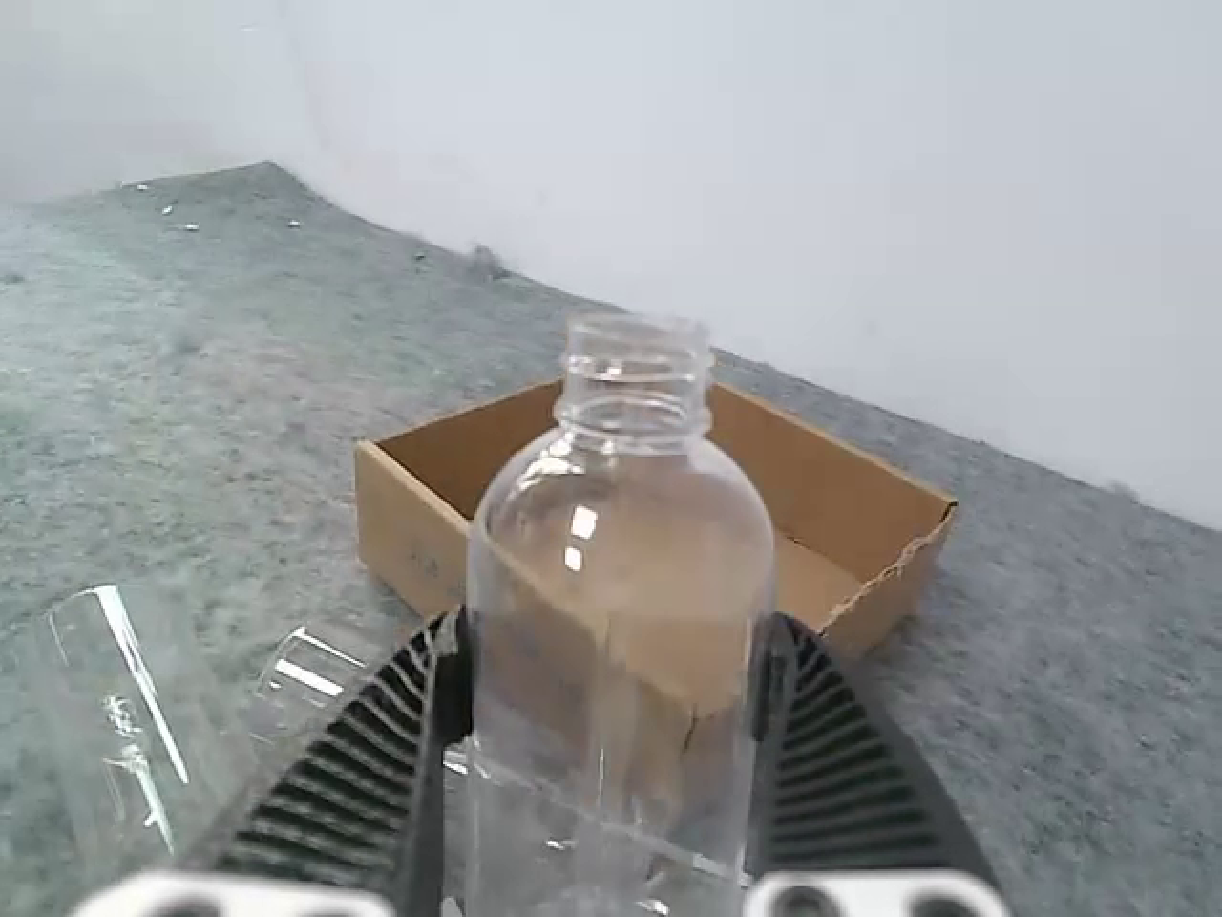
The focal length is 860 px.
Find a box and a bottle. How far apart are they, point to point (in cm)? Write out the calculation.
Box: pixel (863, 526), depth ≈ 35.4 cm
Bottle: pixel (621, 587), depth ≈ 11.3 cm
Offset across the image ≈ 9.8 cm
Depth offset = 35.4 - 11.3 = 24.1 cm
Straight-line distance = sqrt(offset across the image^2 + depth offset^2) = sqrt(9.8^2 + 24.1^2) = 26.0 cm
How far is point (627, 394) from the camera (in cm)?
11.7
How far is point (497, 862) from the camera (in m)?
0.127
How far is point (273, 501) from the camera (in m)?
0.358
